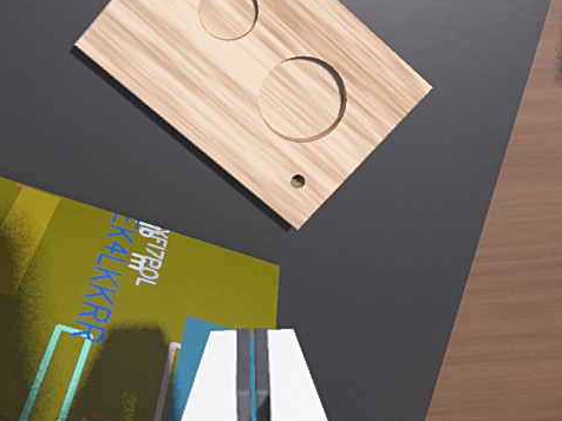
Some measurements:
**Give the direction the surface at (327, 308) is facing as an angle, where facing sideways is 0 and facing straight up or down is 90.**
90°

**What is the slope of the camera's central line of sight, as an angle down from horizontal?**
70°

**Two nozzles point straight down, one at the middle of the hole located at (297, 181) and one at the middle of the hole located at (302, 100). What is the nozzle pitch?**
27 mm

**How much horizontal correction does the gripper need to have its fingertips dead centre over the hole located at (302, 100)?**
26 mm

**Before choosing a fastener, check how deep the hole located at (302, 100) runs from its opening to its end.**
6 mm

